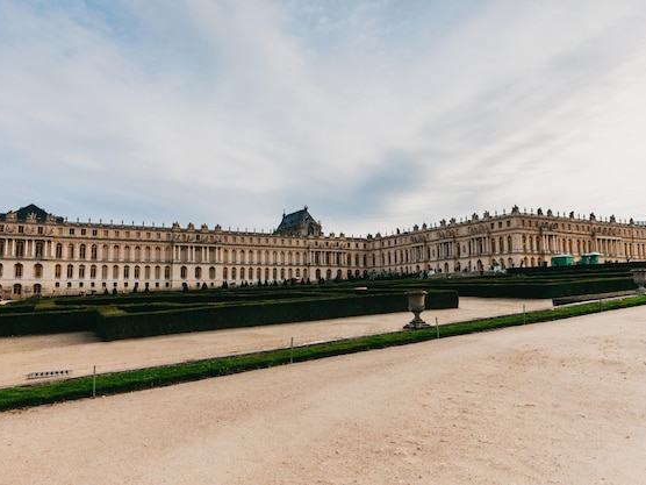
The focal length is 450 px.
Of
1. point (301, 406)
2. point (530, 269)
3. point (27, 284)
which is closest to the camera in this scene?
point (301, 406)

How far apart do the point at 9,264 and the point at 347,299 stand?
78.0 metres

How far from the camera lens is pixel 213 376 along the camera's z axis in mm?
10571

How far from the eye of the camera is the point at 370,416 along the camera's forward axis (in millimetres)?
7042

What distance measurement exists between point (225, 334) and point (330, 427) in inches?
445

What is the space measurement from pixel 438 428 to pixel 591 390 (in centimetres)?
341

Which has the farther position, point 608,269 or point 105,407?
point 608,269

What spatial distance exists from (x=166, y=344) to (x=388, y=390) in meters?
9.51

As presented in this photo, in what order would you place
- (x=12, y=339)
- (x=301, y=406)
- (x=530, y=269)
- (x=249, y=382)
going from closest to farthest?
(x=301, y=406) < (x=249, y=382) < (x=12, y=339) < (x=530, y=269)

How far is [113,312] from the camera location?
1884cm

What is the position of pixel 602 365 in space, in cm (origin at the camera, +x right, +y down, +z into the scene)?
(588, 260, 951)

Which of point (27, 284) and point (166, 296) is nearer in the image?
point (166, 296)

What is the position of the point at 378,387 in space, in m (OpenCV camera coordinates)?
(1.07, 2.82, 8.75)

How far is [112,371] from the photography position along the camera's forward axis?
434 inches

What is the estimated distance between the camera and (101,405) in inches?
339

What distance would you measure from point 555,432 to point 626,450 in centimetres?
85

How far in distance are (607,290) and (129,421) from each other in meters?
28.1

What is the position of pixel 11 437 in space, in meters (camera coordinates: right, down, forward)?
(-4.78, 2.99, 6.88)

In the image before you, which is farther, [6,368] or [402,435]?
[6,368]

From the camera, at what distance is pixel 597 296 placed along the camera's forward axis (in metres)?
25.3

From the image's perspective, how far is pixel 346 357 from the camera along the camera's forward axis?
39.6 feet

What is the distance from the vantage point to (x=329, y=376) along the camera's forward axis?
9976mm

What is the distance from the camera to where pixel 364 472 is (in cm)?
512
